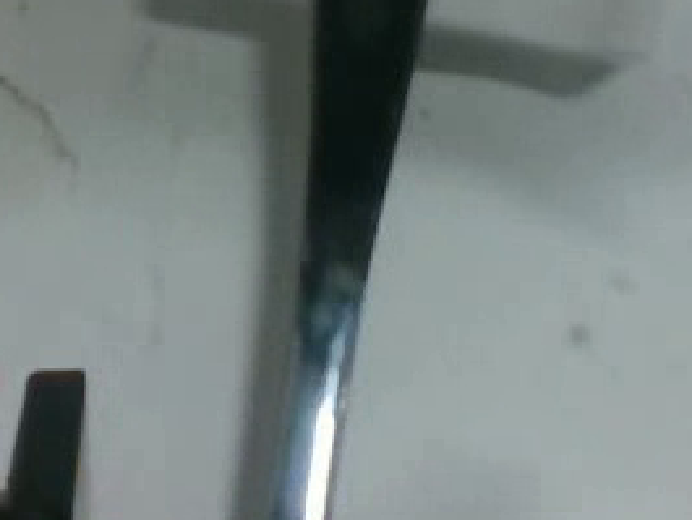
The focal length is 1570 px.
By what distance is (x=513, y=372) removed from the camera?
25.9 centimetres

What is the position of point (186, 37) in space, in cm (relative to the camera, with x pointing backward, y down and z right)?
(-24.6, -3.5, -2.5)

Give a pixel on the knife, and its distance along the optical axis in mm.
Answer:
[359, 111], 243 mm

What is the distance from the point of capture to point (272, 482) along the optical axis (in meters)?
0.255

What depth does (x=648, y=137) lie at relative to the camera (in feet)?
0.844

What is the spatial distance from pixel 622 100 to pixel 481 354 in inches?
1.81

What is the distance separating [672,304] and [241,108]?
7.5 cm

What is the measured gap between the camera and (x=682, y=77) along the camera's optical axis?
0.257 m

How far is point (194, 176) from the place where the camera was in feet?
0.816

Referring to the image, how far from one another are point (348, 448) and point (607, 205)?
56 mm

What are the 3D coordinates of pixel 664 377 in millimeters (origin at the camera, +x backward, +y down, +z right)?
(-262, 18, 50)

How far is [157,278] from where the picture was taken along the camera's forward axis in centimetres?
25.0

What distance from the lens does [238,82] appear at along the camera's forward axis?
24.8 cm

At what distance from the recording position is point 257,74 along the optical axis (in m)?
0.248

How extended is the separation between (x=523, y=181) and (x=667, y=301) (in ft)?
0.098
